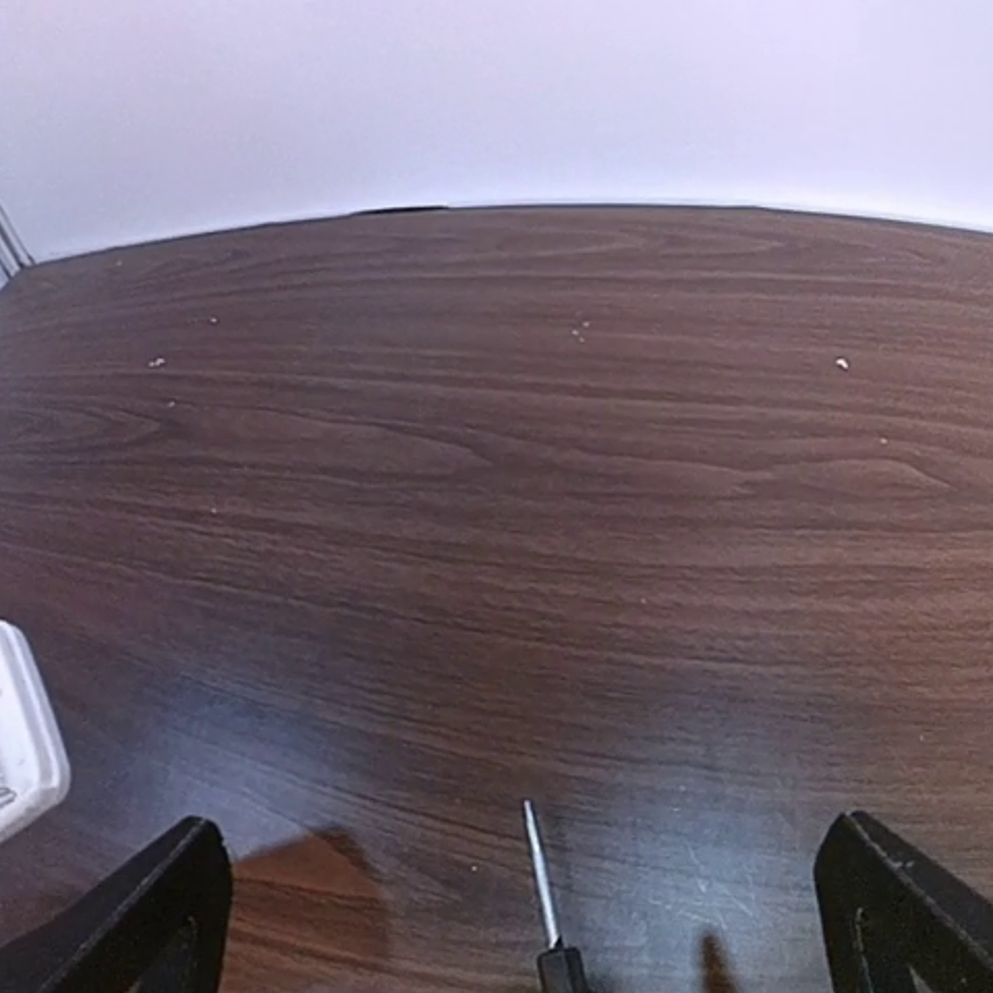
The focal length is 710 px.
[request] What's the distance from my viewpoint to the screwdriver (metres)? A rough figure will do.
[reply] 0.17
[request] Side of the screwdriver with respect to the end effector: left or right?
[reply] right
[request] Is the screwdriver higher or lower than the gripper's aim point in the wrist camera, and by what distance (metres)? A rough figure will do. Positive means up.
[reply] -0.11
